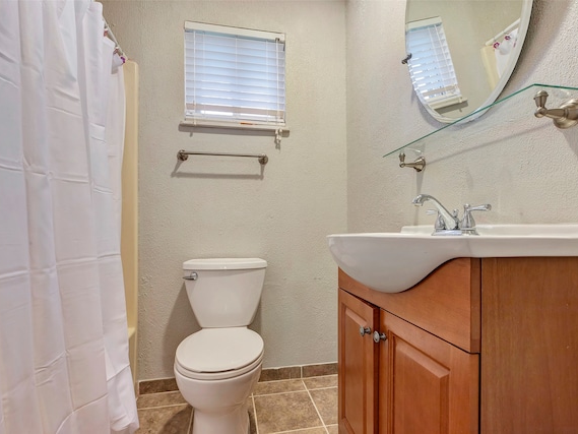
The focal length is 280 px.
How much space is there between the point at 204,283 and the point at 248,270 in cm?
23

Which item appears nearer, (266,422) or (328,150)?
(266,422)

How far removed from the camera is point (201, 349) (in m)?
1.15

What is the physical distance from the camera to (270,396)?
59.3 inches

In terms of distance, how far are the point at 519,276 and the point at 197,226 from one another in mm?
1448

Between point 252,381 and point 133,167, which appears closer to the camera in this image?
point 252,381

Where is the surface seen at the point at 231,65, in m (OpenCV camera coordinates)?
(-0.35, -0.90, 1.68)

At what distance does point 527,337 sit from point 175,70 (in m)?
1.87

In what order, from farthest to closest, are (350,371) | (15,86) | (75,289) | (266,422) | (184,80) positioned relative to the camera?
(184,80) → (266,422) → (350,371) → (75,289) → (15,86)

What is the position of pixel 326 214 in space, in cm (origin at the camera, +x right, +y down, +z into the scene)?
(23, -1, 177)

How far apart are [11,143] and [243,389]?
100 cm

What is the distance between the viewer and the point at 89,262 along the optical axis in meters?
0.79

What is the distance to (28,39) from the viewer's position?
0.65 meters

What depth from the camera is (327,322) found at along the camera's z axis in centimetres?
175

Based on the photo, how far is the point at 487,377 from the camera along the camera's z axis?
0.48 metres

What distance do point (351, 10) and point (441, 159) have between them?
1.26m

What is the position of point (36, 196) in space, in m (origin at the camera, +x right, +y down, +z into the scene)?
(-0.60, -0.05, 0.66)

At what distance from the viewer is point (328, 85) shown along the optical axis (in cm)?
179

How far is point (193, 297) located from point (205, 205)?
20.1 inches

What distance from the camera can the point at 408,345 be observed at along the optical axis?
657mm

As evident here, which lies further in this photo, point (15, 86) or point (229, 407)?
point (229, 407)

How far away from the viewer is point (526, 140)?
0.73m

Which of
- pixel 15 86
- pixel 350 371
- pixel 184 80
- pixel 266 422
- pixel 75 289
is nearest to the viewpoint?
pixel 15 86
